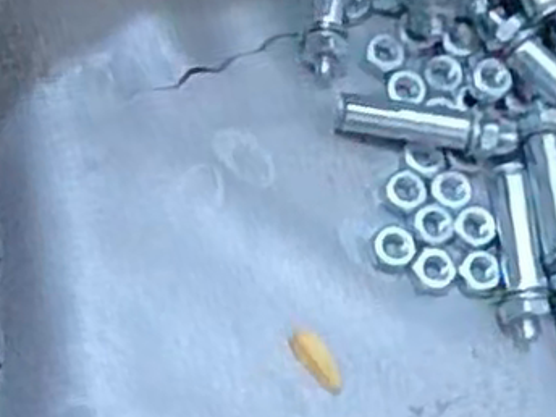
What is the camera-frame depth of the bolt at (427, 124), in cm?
32.2
